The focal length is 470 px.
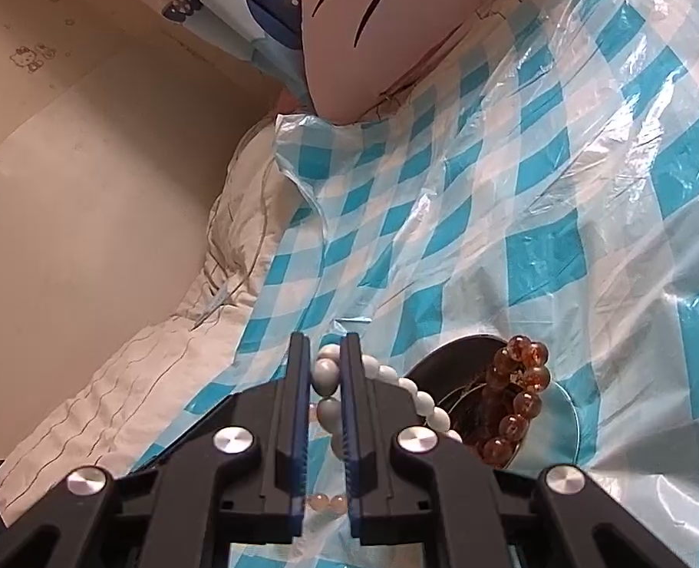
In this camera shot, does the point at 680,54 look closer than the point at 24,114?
Yes

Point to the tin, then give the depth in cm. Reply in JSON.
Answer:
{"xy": [446, 369], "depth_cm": 25.5}

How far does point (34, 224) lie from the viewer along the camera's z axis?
2.619ft

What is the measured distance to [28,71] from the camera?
2.913 ft

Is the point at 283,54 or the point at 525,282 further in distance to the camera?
the point at 283,54

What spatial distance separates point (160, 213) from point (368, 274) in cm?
67.9

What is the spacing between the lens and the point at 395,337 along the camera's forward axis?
1.214ft

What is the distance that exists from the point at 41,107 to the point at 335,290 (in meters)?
0.88

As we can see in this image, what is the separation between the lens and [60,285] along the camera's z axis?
0.80m

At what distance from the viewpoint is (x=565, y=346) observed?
231 mm

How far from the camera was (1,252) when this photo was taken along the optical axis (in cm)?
73.9

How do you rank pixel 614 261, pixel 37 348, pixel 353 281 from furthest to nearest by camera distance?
pixel 37 348, pixel 353 281, pixel 614 261

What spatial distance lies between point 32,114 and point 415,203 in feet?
3.03

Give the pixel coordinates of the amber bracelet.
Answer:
(515, 404)

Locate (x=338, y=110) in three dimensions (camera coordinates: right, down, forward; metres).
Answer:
(-0.019, -0.339, 0.887)

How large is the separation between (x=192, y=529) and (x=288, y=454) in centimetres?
2.4

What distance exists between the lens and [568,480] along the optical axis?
7.0 cm

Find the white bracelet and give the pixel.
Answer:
(423, 400)

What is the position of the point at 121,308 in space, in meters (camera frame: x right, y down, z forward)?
(-0.448, 0.057, 0.858)

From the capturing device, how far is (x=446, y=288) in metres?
0.34
